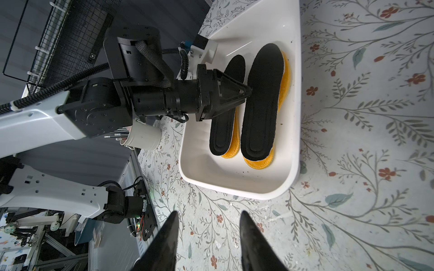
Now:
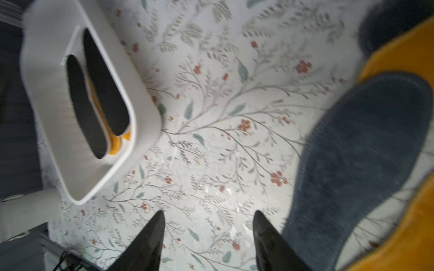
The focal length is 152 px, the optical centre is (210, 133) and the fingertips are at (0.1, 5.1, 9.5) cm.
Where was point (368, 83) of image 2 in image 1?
out of view
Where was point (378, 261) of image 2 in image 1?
out of view
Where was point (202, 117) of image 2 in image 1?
[351, 221]
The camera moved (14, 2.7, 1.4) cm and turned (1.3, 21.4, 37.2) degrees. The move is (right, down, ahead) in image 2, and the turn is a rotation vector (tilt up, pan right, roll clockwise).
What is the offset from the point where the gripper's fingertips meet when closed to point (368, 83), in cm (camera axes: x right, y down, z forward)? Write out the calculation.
Same point in image 1: out of view, so can't triangulate
Depth ≈ 14.2 cm
Right of the camera ≈ 14.8 cm
Down from the camera ≈ -4.3 cm
Offset = (right, down, depth) - fingertips = (14.8, -4.3, 14.2) - (0.1, 5.1, 9.5) = (14.7, -9.4, 4.7) cm
Between the fingers? no
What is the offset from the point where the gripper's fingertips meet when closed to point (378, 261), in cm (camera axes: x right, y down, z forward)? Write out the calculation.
Same point in image 1: out of view, so can't triangulate
Depth ≈ 15.2 cm
Right of the camera ≈ 16.8 cm
Down from the camera ≈ 12.0 cm
Offset = (right, down, depth) - fingertips = (16.8, 12.0, 15.2) - (0.1, 5.1, 9.5) = (16.7, 6.9, 5.7) cm
Between the fingers? no
